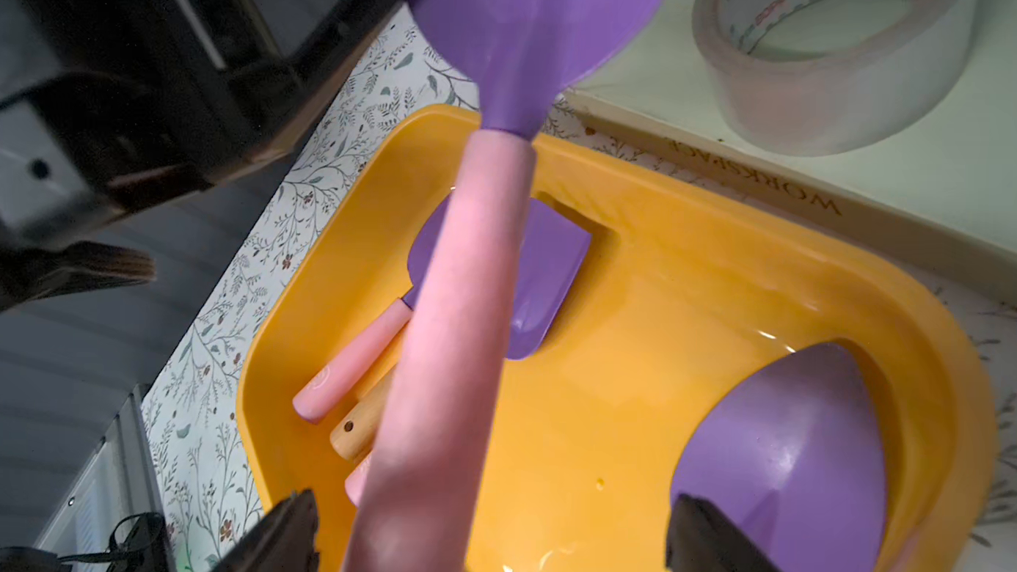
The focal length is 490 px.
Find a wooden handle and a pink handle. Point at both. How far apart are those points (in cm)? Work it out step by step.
Wooden handle: at (351, 437), depth ≈ 31.9 cm
Pink handle: at (404, 559), depth ≈ 8.9 cm
Difference in the image plane ≈ 10.1 cm
Depth difference = 31.9 - 8.9 = 23.0 cm
Straight-line distance = √(difference in the image plane² + depth difference²) = √(10.1² + 23.0²) = 25.1 cm
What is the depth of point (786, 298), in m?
0.21
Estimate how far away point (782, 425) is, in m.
0.20
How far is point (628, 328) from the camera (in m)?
0.27
